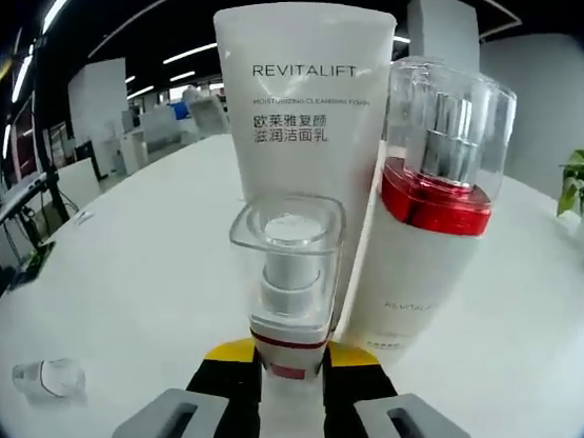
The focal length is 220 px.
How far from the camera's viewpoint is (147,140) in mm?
1999

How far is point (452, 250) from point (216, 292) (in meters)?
0.19

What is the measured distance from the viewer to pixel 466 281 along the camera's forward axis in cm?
18.5

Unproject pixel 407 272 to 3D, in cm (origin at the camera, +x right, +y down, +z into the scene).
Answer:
(3.8, 1.7, 6.5)

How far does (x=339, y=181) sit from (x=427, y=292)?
0.05 metres

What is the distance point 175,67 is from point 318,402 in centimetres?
604.4

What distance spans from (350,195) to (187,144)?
2.58 metres

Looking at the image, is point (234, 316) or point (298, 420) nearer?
point (298, 420)

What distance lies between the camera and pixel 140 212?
32.9cm

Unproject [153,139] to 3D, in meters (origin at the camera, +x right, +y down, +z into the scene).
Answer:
(-1.538, -0.928, 2.033)

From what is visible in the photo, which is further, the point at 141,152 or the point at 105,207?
the point at 141,152

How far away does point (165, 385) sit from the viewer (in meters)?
0.11

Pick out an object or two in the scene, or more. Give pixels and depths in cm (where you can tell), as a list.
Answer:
- small pump bottle (288, 280): 6.0 cm
- white table (128, 292): 18.0 cm
- clear-capped bottle (45, 377)
- white REVITALIFT tube (303, 156): 6.6 cm

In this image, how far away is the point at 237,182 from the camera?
41.0 cm

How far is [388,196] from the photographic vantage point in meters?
0.07

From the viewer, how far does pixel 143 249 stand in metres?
0.24

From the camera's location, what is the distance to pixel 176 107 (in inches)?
86.23

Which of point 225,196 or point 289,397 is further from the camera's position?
point 225,196
